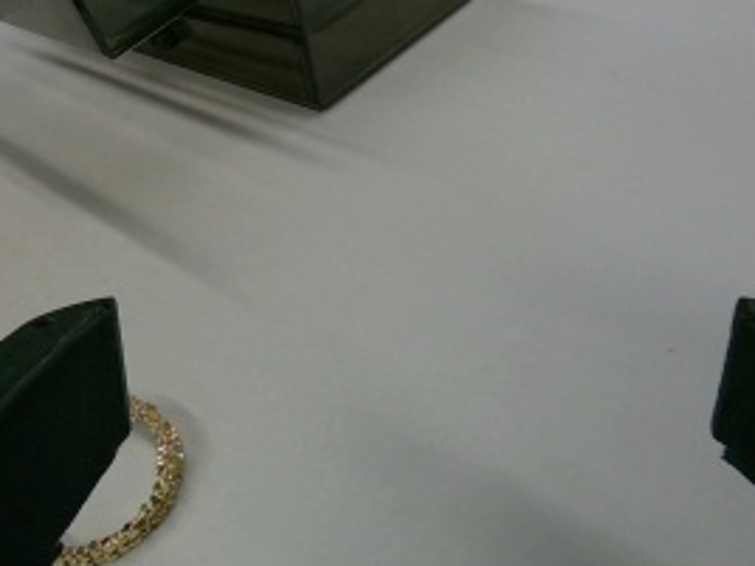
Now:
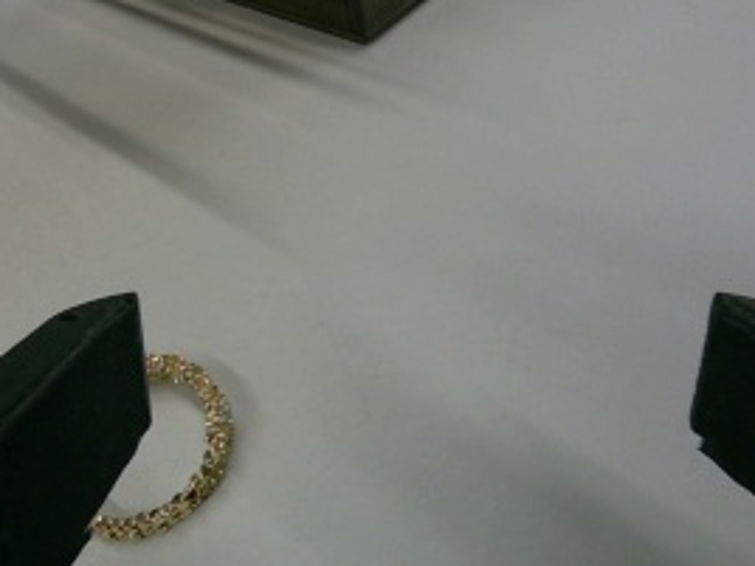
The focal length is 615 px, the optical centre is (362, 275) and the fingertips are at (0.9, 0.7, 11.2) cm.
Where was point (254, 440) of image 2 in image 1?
[204, 473]
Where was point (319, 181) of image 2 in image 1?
[276, 236]
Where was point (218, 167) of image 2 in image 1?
[183, 225]
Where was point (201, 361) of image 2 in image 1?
[155, 400]
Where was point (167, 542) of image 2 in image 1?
out of view
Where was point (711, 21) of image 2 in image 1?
[636, 88]
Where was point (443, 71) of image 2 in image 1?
[392, 135]
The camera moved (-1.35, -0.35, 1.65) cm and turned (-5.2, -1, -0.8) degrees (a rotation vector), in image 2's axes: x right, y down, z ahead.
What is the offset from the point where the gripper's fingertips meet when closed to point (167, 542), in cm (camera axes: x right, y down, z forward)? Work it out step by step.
Same point in image 1: out of view, so can't triangulate
Depth ≈ 13.7 cm
Right of the camera = (x - centre x) × depth / focal length = (167 - 362) × 13.7 / 615 = -4.3 cm
Down from the camera = (y - centre y) × depth / focal length = (542 - 275) × 13.7 / 615 = 5.9 cm
From the fingertips = (right, down, depth) - fingertips = (-4.3, 5.9, 13.7) - (0.9, 0.7, 11.2) = (-5.2, 5.2, 2.5) cm
Between the fingers? no
